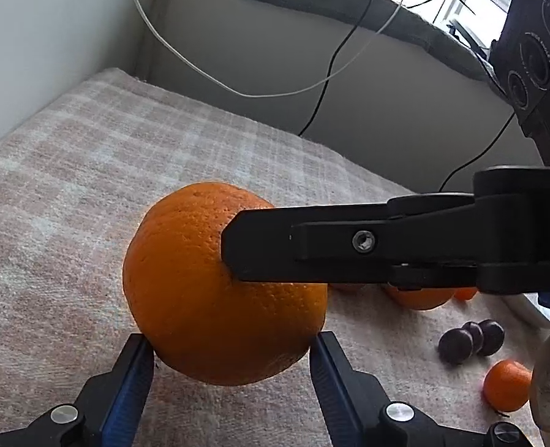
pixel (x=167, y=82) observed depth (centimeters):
49.3
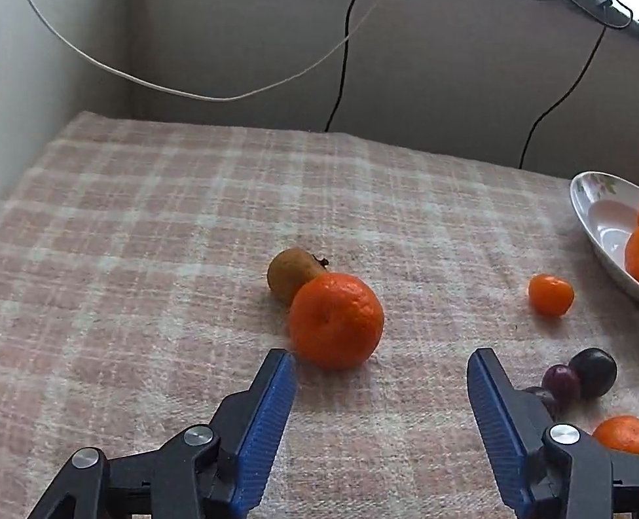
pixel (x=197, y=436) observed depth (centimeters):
8.0
